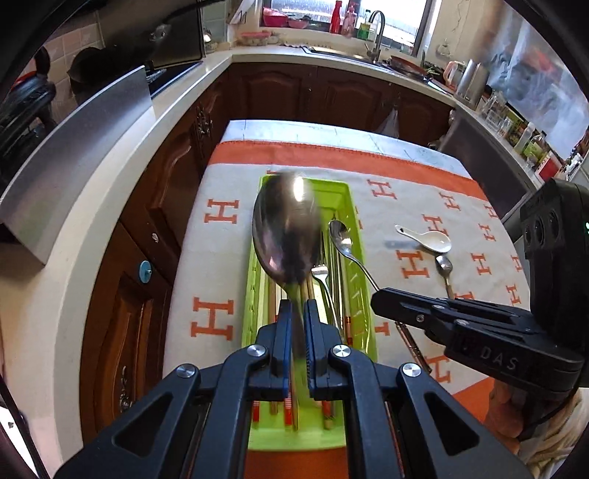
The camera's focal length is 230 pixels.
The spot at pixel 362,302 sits 21.3 cm from the camera.
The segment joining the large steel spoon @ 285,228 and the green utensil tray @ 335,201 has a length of 22.7 cm.
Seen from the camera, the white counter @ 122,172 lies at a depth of 20.2 cm.
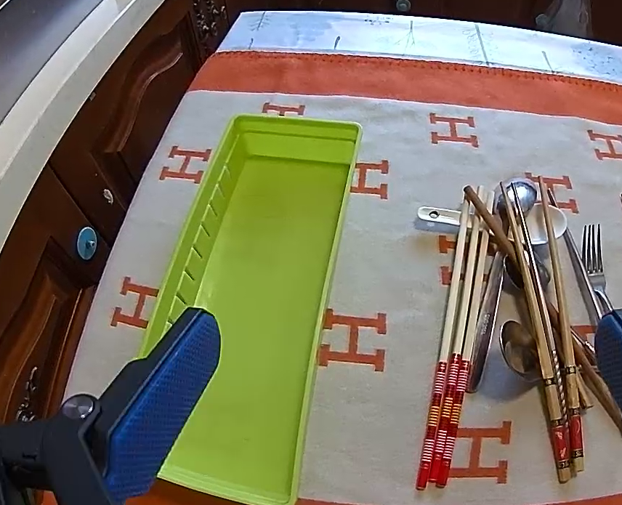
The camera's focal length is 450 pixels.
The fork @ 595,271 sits 31.6 cm from the camera.
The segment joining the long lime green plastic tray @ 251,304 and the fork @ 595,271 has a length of 27.9 cm.
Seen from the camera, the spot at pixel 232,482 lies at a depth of 27.3 cm.
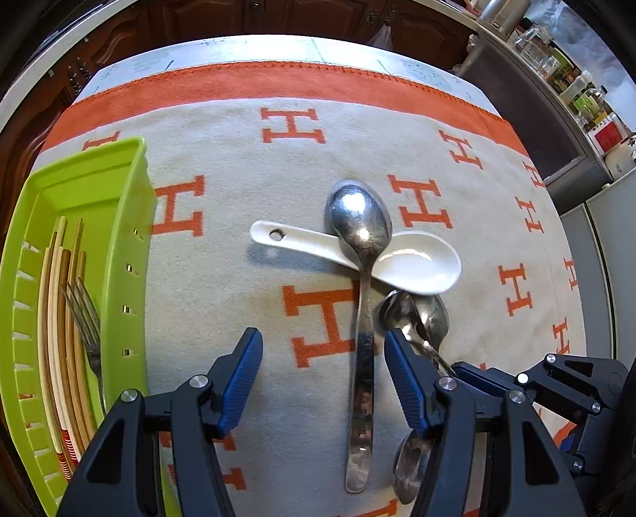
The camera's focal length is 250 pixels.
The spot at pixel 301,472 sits 10.2 cm from the camera.
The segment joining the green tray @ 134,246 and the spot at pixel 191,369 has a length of 7.1 cm.
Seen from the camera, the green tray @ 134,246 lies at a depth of 10.4 cm.
